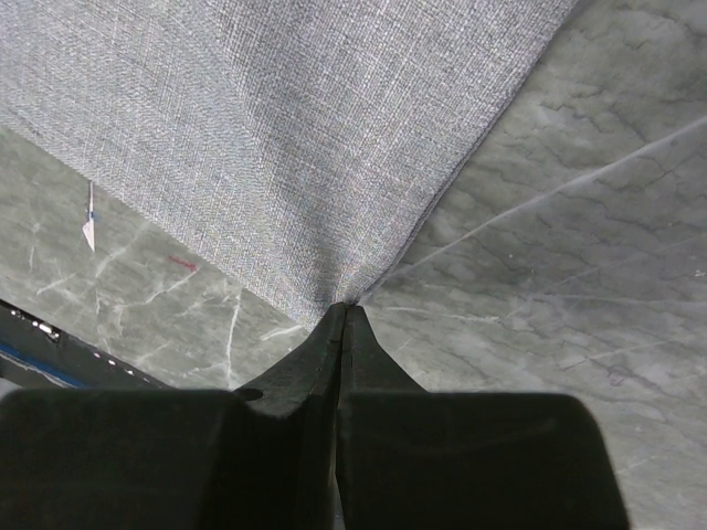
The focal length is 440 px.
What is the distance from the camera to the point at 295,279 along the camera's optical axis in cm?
17.1

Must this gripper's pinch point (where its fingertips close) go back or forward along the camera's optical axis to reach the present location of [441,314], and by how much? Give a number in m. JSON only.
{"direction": "forward", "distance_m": 0.029}

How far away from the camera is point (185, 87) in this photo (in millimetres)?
140

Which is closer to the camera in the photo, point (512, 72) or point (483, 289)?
point (512, 72)

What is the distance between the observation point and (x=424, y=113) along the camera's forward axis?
4.85 inches

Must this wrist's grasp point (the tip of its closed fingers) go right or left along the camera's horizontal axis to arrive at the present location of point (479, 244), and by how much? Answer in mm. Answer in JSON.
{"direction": "right", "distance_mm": 47}

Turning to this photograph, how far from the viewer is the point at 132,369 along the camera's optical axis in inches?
11.58

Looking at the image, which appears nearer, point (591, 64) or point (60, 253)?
point (591, 64)

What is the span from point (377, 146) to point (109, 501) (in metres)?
0.118

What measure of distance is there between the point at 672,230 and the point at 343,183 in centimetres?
10.2

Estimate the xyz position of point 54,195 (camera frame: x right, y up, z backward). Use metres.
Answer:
(-0.143, 0.031, -0.200)

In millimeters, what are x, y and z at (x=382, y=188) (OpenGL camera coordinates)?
(7, 24, -140)

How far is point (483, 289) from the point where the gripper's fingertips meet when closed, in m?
0.054

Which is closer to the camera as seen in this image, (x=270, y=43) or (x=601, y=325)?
(x=270, y=43)

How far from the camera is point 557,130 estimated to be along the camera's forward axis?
0.120 meters

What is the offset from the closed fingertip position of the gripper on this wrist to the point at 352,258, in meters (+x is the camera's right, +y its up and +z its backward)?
(0.002, 0.020, -0.009)

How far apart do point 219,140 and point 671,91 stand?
13.2 centimetres

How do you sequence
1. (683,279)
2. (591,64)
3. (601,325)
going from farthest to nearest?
(601,325) → (683,279) → (591,64)

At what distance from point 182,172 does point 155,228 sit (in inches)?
1.79

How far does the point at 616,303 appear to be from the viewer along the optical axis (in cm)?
15.1

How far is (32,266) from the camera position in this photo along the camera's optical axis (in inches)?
9.70

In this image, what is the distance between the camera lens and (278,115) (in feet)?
0.438

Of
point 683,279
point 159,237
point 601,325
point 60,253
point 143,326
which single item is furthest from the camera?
point 143,326

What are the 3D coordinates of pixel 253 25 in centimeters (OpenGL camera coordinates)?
(-3.0, 6.5, -11.9)

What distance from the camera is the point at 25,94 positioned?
159 millimetres

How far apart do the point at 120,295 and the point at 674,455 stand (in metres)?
0.287

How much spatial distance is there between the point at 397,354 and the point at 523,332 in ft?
0.193
